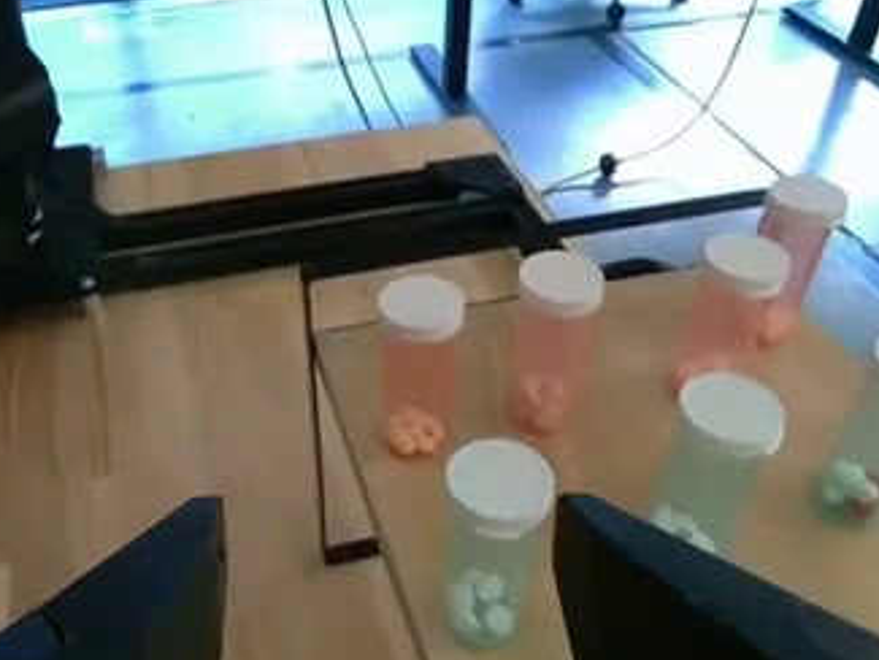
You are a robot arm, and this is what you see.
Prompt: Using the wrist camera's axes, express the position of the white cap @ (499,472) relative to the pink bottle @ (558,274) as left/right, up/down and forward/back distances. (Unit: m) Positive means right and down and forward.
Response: -0.03, 0.06, -0.06

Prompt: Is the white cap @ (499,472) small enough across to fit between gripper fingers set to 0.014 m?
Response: No

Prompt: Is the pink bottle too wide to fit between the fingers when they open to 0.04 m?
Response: No

